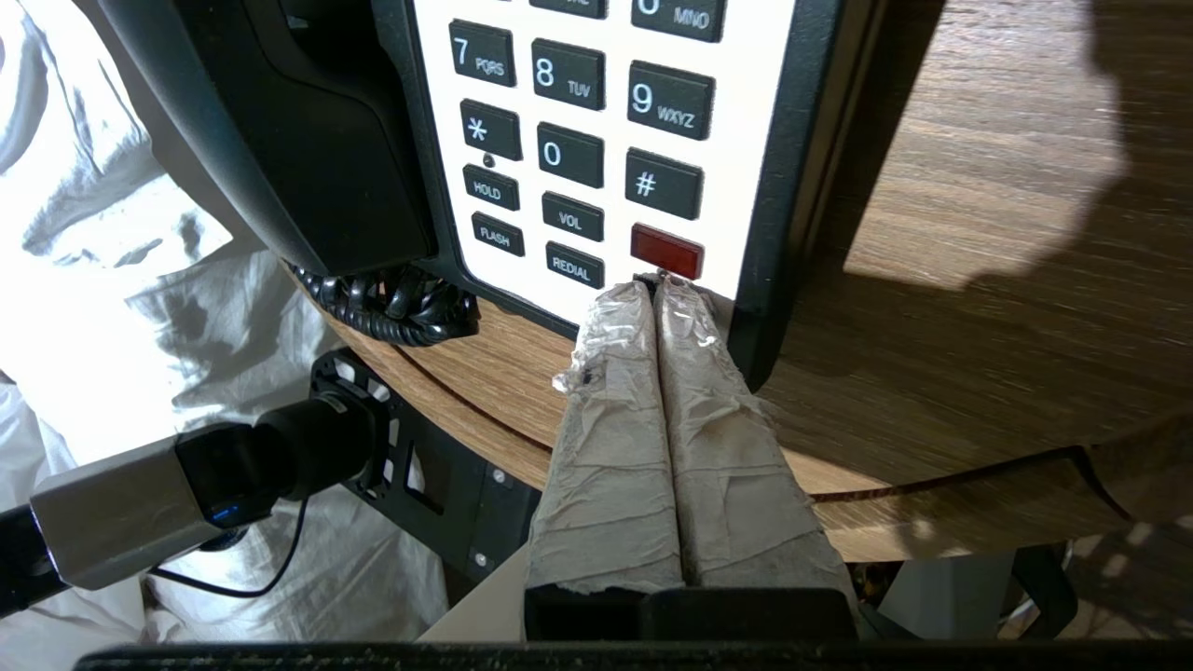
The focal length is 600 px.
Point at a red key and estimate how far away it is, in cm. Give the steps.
Pixel: (667, 250)
Edges: (632, 239), (702, 265)
Apparent span = √((702 − 632)² + (265 − 239)²) = 75 px
Actual span ≈ 1.4 cm
Distance from the camera = focal length × actual span ÷ apparent span = 600 × 1.4 ÷ 75 = 11.2 cm
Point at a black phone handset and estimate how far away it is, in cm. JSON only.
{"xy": [316, 139], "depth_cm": 12.3}
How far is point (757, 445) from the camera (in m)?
0.090
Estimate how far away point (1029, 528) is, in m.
0.132
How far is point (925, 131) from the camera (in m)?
0.111
